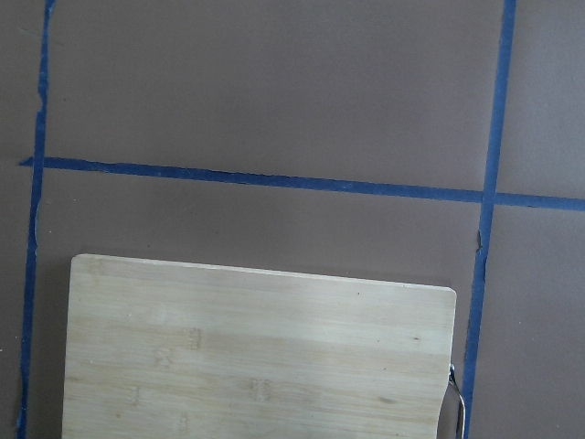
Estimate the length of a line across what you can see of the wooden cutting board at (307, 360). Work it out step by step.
True size ~ 33.0 cm
Endpoints: (67, 346), (447, 369)
Apparent size = sqrt((447 - 67)**2 + (369 - 346)**2) = 381 px
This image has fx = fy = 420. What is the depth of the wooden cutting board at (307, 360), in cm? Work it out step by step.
Distance = focal length * true size / apparent size = 420 * 33.0 / 381 = 36.4 cm
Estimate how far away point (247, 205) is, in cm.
37.5
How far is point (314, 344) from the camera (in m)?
0.361
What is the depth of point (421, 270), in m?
0.367
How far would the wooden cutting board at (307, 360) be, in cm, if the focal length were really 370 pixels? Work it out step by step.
Distance = focal length * true size / apparent size = 370 * 33.0 / 381 = 32.0 cm
